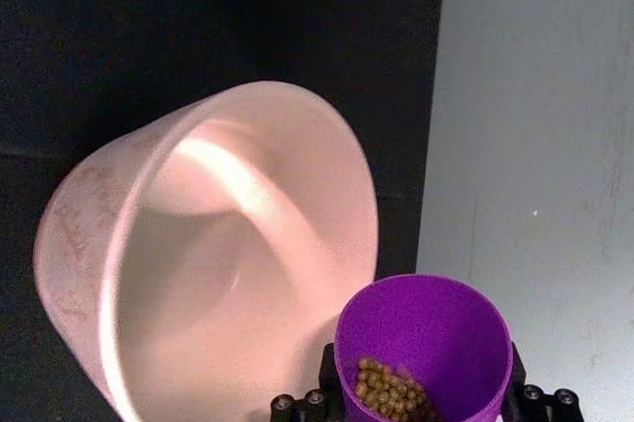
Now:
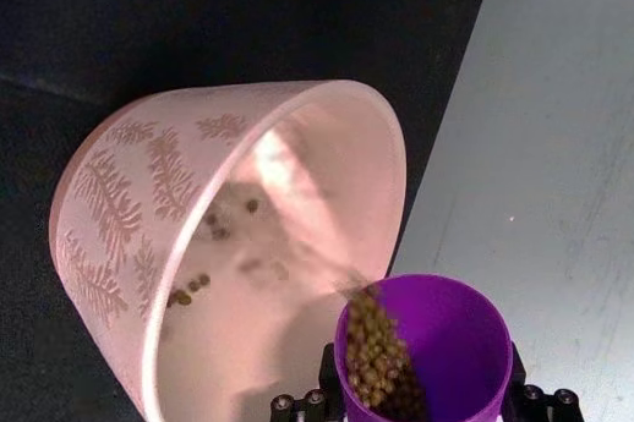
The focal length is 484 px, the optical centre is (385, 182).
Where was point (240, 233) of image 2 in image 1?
[228, 259]
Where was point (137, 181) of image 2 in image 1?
[85, 208]
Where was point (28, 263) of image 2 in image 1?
[22, 315]
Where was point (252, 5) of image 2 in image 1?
[195, 47]
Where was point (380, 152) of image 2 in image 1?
[332, 149]
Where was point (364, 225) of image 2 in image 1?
[342, 226]
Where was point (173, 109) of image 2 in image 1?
[119, 144]
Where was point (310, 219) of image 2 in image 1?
[292, 233]
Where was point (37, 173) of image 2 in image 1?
[14, 229]
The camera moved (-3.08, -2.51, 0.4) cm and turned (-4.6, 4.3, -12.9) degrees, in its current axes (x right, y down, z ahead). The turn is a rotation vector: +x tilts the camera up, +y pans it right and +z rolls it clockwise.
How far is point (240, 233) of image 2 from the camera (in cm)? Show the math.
Match in image 1: (228, 259)
Lens distortion: small
With the camera's turn undone = (228, 259) rotated by (4.6, -4.3, 12.9) degrees = (179, 180)
Parallax in x = 179 - 240 = -61 px
Pixels from centre = 179 - 385 = -206 px
Depth = (focal length * move right - pixels from centre * move ahead) / parallax = (484 * (-3.08) - (-206) * 0.4) / (-61) = (-1490.72 - (-82.4)) / (-61) = -1408.32 / (-61) = 23.1 cm
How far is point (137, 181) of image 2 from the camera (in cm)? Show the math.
Match in image 1: (85, 208)
Lens distortion: small
With the camera's turn undone = (85, 208) rotated by (4.6, -4.3, 12.9) degrees = (37, 94)
Parallax in x = 37 - 137 = -100 px
Pixels from centre = 37 - 385 = -348 px
Depth = (focal length * move right - pixels from centre * move ahead) / parallax = (484 * (-3.08) - (-348) * 0.4) / (-100) = (-1490.72 - (-139.2)) / (-100) = -1351.52 / (-100) = 13.5 cm
